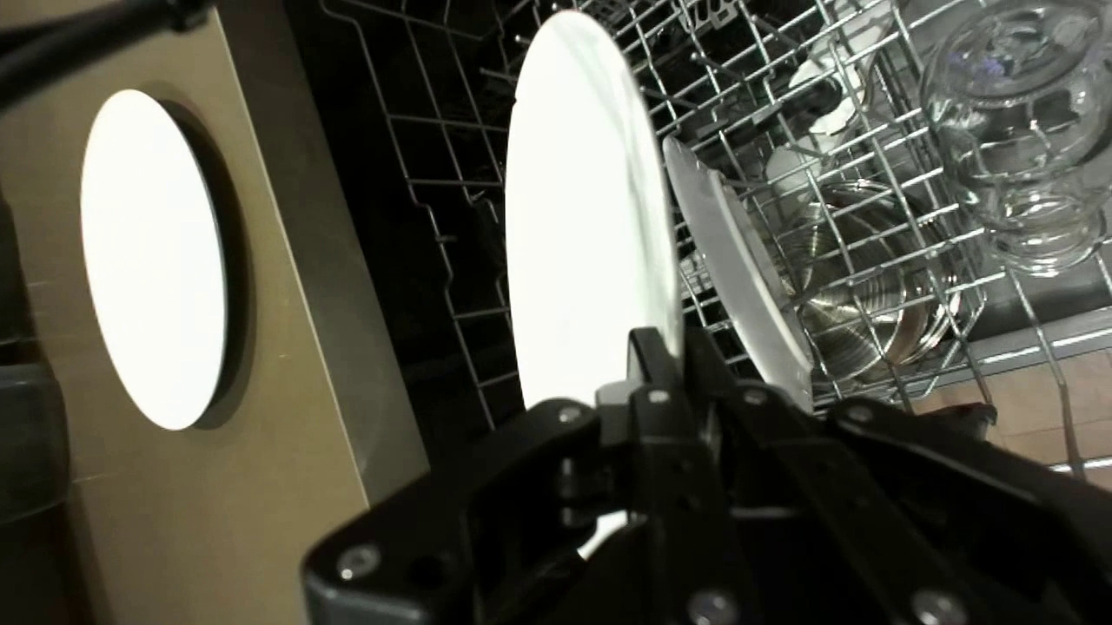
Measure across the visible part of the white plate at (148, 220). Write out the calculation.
Actual size ~ 19.3 cm
Edges: (122, 91), (185, 427)
Size in pixels = sqrt((185 - 122)**2 + (427 - 91)**2) = 342 px
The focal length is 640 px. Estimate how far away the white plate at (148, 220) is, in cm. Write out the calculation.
Distance from the camera = focal length * actual size / size in pixels = 640 * 19.3 / 342 = 36.1 cm
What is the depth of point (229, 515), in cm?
39.6
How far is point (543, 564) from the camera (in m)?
0.122
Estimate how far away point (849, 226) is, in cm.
47.4
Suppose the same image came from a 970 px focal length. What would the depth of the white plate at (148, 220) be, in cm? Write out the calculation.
Distance from the camera = focal length * actual size / size in pixels = 970 * 19.3 / 342 = 54.7 cm
